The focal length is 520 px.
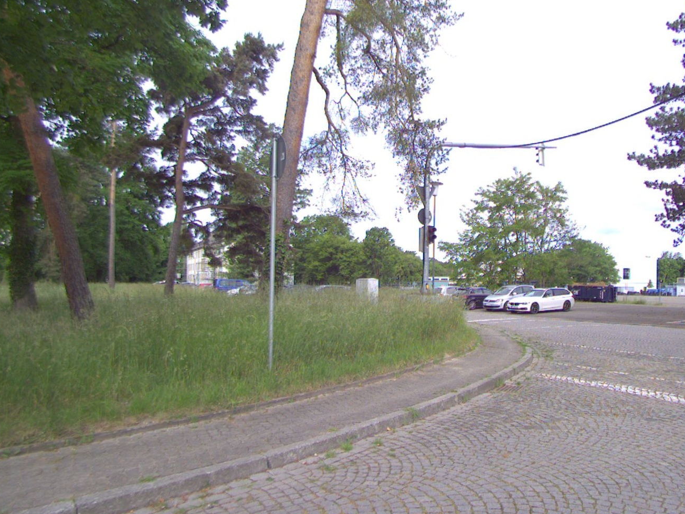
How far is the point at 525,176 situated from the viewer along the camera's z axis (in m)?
40.3

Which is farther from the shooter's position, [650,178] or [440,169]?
[650,178]

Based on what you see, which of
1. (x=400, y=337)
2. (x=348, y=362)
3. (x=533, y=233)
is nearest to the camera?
(x=348, y=362)

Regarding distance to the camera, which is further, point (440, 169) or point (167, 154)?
point (167, 154)

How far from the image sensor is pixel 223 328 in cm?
812

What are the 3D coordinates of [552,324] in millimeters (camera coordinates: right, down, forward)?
(7874, 2422, 18668)

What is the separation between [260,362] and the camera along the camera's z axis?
721cm

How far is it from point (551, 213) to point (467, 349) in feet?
114

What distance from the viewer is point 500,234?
4148 centimetres

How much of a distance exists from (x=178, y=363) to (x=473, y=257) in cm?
3638

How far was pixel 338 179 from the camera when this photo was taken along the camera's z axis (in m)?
15.9

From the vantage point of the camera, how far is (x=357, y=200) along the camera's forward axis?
15.5 meters

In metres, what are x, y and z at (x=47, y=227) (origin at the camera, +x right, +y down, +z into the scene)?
(-6.00, -0.56, 11.26)

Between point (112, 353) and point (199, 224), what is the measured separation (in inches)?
882

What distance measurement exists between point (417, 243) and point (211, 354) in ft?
42.1

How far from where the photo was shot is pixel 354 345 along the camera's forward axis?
868 cm

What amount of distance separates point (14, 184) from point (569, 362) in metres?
15.8

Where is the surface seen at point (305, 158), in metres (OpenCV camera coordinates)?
(-1.04, -2.74, 15.41)

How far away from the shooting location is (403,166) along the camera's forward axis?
13.4 metres

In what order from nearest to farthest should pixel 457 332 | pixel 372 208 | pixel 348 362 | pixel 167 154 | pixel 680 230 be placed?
pixel 348 362
pixel 457 332
pixel 372 208
pixel 680 230
pixel 167 154

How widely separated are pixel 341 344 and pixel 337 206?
856cm

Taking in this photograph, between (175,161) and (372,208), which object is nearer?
(372,208)

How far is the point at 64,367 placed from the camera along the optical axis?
5611 mm
